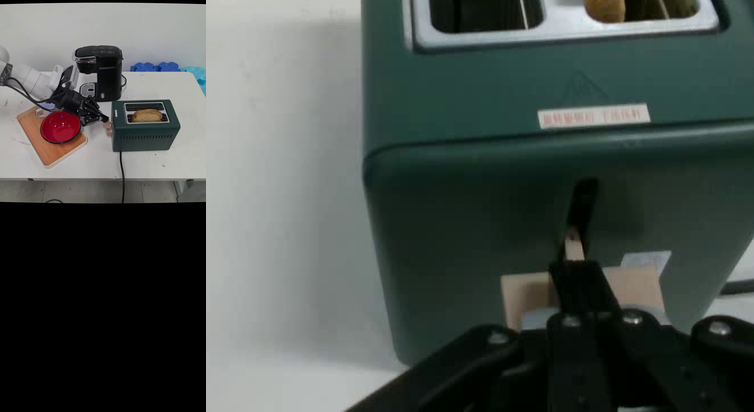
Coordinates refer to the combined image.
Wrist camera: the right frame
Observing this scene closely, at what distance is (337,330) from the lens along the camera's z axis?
0.327 m

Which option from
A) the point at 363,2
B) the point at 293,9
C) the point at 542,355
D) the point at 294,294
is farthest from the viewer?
the point at 293,9

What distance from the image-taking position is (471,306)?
25.2cm

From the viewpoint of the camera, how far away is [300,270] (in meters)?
0.344

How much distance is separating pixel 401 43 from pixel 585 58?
0.054 meters

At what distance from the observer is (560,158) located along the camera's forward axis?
0.186 metres

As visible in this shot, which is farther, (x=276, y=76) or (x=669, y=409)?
(x=276, y=76)

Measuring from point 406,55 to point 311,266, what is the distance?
0.572 feet

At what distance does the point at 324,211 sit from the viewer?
36.5cm

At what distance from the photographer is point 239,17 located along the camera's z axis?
0.445 metres

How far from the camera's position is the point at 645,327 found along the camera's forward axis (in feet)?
0.479

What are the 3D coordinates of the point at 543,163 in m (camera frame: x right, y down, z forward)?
(0.018, -0.012, 0.187)

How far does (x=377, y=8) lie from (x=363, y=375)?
17.3cm

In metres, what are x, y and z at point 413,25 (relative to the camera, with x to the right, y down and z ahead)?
(-0.020, -0.055, 0.210)

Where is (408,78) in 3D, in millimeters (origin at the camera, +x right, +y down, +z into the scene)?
(-20, -37, 197)

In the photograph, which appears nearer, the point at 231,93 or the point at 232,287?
the point at 232,287

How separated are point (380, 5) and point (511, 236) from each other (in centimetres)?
8.3

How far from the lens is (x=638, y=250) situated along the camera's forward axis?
230mm

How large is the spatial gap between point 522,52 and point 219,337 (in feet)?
0.694

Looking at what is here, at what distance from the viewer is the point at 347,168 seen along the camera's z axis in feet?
1.249

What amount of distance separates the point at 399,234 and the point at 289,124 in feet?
0.711

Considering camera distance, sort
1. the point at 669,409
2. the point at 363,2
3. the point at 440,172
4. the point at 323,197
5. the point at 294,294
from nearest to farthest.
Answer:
the point at 669,409 → the point at 440,172 → the point at 363,2 → the point at 294,294 → the point at 323,197

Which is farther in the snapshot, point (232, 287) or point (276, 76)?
point (276, 76)
